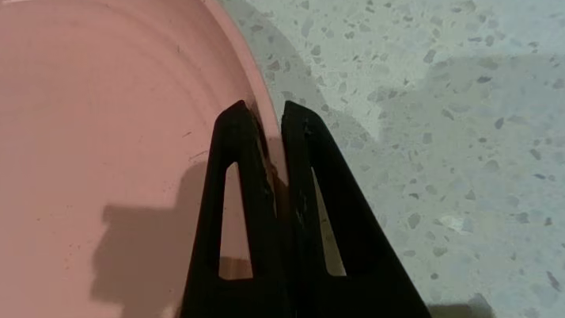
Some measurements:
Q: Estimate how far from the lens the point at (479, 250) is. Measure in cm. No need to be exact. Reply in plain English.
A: Looks like 13 centimeters.
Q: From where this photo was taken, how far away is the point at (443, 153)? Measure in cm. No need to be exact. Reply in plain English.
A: Roughly 14 centimeters.
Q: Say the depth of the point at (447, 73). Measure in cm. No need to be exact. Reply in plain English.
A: Looks like 15 centimeters.
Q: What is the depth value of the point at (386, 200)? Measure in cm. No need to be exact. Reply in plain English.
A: 14 centimeters or so.
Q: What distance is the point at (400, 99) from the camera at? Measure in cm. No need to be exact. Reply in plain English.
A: Estimated at 15 centimeters.
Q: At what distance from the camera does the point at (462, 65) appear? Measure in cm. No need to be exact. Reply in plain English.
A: Somewhere near 15 centimeters.
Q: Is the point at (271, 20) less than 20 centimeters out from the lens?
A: Yes
